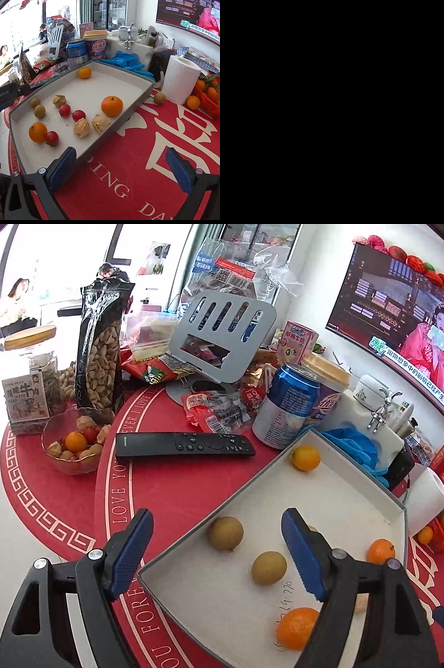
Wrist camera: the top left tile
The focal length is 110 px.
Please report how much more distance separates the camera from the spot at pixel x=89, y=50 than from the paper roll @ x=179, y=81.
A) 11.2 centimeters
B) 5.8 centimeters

A) 11.2 centimeters

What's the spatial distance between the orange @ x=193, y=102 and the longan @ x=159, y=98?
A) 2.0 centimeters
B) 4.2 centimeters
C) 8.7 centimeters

C) 8.7 centimeters

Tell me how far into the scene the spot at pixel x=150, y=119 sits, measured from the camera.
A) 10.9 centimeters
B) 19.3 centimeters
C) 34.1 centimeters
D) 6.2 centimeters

B) 19.3 centimeters

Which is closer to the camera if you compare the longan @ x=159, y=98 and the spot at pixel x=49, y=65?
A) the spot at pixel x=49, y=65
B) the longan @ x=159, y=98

B) the longan @ x=159, y=98

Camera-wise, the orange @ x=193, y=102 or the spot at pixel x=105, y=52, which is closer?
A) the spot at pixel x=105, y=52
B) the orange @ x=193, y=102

B) the orange @ x=193, y=102

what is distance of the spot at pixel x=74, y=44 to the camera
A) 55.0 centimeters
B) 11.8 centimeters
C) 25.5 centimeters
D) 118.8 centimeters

C) 25.5 centimeters

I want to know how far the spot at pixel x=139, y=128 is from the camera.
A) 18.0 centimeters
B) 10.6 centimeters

A) 18.0 centimeters

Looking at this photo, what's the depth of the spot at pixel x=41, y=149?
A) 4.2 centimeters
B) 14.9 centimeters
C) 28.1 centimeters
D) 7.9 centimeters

B) 14.9 centimeters

